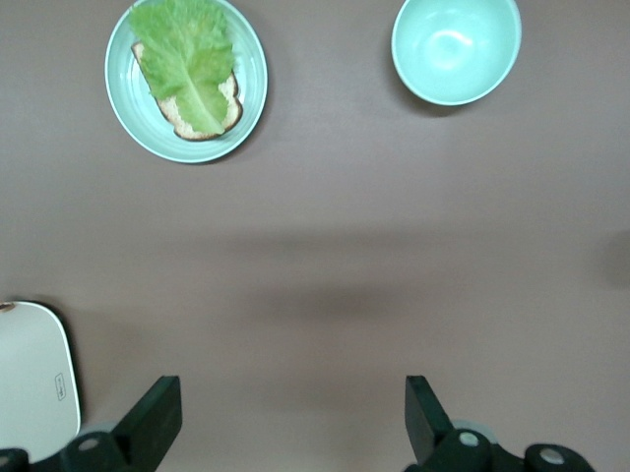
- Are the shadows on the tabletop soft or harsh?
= Soft
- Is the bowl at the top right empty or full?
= Empty
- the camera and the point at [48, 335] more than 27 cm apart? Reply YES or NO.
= YES.
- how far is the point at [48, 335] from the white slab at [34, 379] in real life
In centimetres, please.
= 6.4
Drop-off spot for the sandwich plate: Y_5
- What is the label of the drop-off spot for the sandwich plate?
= Y_5
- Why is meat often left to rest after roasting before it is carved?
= To help it keep its juices
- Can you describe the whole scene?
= A plain grey-brown surface is seen from above, with a pale turquoise plate holding a slice of bread topped by a green lettuce leaf. A matching bowl sits to the right of the plate, and a white object with rounded corners is at the lower left. Two dark gripper fingers reach in from the bottom edge.
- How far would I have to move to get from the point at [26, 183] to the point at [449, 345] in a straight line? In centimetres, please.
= 62.8
